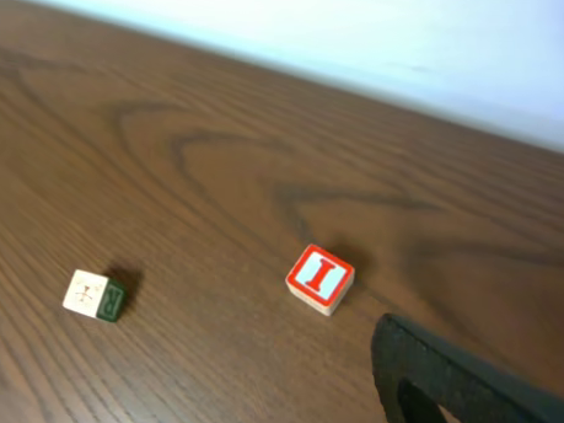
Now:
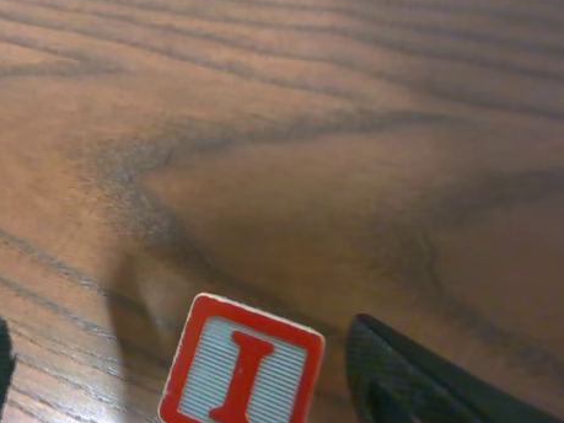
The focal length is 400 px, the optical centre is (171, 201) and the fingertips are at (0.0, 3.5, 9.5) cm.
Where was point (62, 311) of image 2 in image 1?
[243, 248]
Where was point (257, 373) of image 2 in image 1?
[326, 273]
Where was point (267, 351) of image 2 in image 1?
[332, 267]
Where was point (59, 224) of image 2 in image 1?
[251, 213]
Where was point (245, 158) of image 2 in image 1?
[345, 205]
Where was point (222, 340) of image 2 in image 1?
[316, 260]
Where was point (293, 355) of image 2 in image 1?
[340, 270]
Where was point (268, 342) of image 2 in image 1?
[333, 264]
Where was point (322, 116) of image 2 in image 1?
[386, 195]
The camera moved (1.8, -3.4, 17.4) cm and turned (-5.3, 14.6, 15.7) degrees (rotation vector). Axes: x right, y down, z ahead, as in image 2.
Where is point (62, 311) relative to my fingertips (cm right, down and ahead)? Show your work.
Same point in image 1: (243, 248)
Lens distortion: small
Without the rotation = (243, 248) rotated by (5.3, -14.6, -15.7) degrees = (146, 204)
Parallax in y = 204 - 311 = -107 px
Pixels from centre = 204 - 201 = 3 px
Depth = (focal length * move down - pixels from centre * move ahead) / parallax = (400 * (-3.4) - 3 * 17.4) / (-107) = (-1360 - 52.2) / (-107) = -1412.2 / (-107) = 13.2 cm
Right of the camera = (x - centre x) * depth / focal length = (62 - 171) * 13.2 / 400 = -3.6 cm
Down from the camera = (y - centre y) * depth / focal length = (311 - 201) * 13.2 / 400 = 3.6 cm
From the fingertips = (right, down, depth) - fingertips = (-3.6, 3.6, 13.2) - (0.0, 3.5, 9.5) = (-3.6, 0.1, 3.7) cm
Between the fingers? no
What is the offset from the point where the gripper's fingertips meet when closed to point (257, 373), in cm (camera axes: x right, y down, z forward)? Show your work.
Same point in image 1: (326, 273)
Lens distortion: small
Without the rotation = (326, 273) rotated by (5.3, -14.6, -15.7) degrees = (225, 204)
Parallax in y = 204 - 373 = -169 px
Pixels from centre = 204 - 201 = 3 px
Depth = (focal length * move down - pixels from centre * move ahead) / parallax = (400 * (-3.4) - 3 * 17.4) / (-169) = (-1360 - 52.2) / (-169) = -1412.2 / (-169) = 8.4 cm
Right of the camera = (x - centre x) * depth / focal length = (257 - 171) * 8.4 / 400 = 1.8 cm
Down from the camera = (y - centre y) * depth / focal length = (373 - 201) * 8.4 / 400 = 3.6 cm
From the fingertips = (right, down, depth) - fingertips = (1.8, 3.6, 8.4) - (0.0, 3.5, 9.5) = (1.8, 0.1, -1.1) cm
Between the fingers? yes
